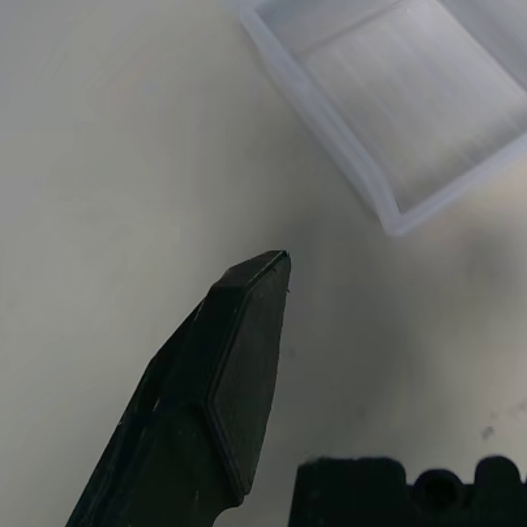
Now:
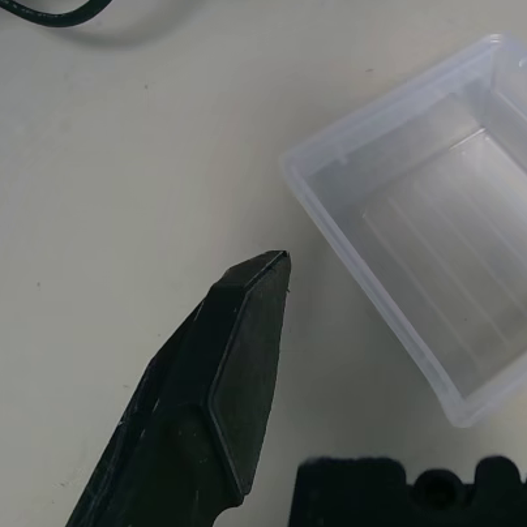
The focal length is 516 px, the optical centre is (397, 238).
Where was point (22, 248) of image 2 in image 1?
out of view
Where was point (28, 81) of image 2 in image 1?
out of view
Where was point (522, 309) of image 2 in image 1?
[459, 153]
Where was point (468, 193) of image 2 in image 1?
[411, 48]
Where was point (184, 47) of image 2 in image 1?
out of view
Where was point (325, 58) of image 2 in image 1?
out of view
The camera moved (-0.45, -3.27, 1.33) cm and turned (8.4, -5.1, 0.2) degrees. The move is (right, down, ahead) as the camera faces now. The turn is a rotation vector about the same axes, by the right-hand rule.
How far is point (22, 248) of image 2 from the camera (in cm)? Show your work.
In image 1: out of view, so can't triangulate
Estimated depth ≈ 23.0 cm
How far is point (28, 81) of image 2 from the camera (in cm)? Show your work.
In image 1: out of view, so can't triangulate
Estimated depth ≈ 28.4 cm
